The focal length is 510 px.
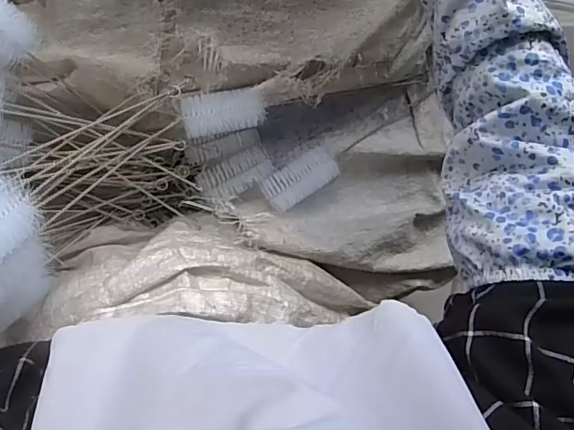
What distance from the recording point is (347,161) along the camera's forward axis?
50.4 centimetres

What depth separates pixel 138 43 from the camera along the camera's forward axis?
1.322ft

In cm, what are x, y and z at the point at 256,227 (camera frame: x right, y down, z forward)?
(-2.7, 1.1, 44.8)

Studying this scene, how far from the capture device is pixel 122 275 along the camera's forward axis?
0.37 meters

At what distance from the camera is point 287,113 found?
512 mm

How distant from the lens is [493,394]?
0.22m

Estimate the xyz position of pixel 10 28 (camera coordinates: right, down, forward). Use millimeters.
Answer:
(-181, -125, 285)

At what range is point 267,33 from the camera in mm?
434

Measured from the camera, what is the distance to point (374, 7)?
44.0 centimetres

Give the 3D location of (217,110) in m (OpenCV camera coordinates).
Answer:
(-0.057, -0.088, 0.418)

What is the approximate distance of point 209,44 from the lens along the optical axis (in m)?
0.42

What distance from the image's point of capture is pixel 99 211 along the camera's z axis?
0.44 m
